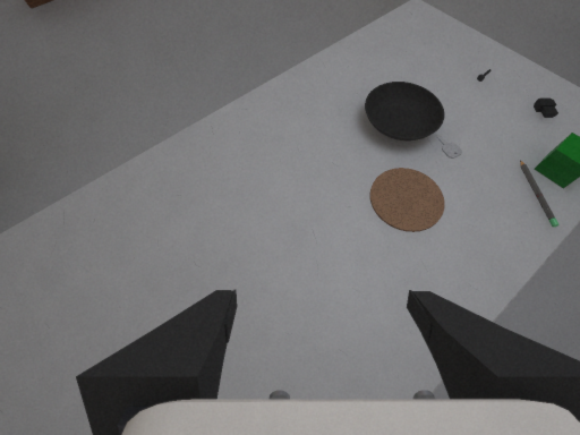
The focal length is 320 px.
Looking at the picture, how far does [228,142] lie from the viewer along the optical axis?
50.7cm

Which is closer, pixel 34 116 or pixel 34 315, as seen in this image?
pixel 34 315

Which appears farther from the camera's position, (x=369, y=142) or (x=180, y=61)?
(x=180, y=61)

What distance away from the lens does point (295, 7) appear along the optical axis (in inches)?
76.02

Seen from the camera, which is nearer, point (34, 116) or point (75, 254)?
point (75, 254)

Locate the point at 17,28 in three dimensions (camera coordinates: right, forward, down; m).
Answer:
(-1.578, 1.842, -1.093)

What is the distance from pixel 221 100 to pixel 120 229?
1.284 meters

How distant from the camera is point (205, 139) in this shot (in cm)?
51.0

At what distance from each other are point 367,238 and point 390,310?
9.7 cm

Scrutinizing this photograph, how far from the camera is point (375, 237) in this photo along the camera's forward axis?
16.94 inches

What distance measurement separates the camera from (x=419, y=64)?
592 mm

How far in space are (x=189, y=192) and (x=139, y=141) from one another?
3.831 ft

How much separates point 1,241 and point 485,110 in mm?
758

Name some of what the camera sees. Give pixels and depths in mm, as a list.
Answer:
- coaster (407, 199): 452 mm
- plug (546, 107): 523 mm
- pencil (539, 195): 451 mm
- cube (562, 162): 444 mm
- key (450, 147): 497 mm
- bowl (403, 111): 531 mm

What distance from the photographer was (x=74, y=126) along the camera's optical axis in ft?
4.904

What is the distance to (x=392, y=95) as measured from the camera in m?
0.536

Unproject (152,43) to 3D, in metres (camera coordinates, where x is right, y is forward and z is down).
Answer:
(-0.769, 1.776, -0.971)

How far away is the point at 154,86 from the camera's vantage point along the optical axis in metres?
1.616
